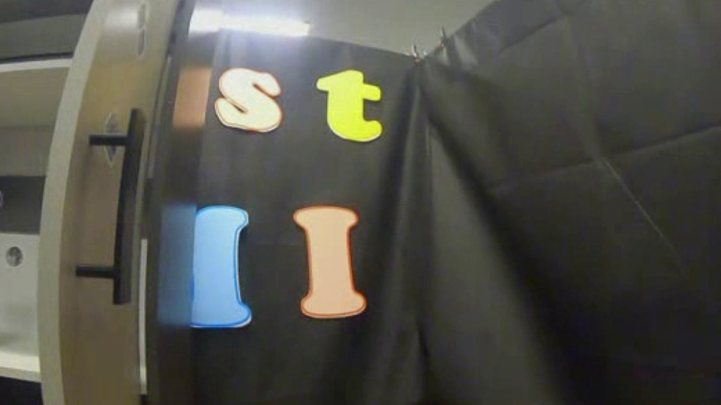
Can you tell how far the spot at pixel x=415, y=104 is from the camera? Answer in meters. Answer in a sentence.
The range from the camera to the spot at pixel x=415, y=104 is 1.388 meters.
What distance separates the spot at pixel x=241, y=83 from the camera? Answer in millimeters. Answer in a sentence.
The spot at pixel x=241, y=83 sits 1159 millimeters from the camera.
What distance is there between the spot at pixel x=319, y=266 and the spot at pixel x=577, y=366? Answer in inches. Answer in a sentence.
Between the spot at pixel x=319, y=266 and the spot at pixel x=577, y=366, the distance is 25.7 inches.
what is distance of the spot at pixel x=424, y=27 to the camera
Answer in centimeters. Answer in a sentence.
The spot at pixel x=424, y=27 is at a depth of 157.8 centimeters.
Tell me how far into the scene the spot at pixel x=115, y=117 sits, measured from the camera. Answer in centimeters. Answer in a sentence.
The estimated depth of the spot at pixel x=115, y=117 from the camera is 31.5 centimeters.
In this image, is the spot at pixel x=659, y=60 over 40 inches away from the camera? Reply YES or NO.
NO
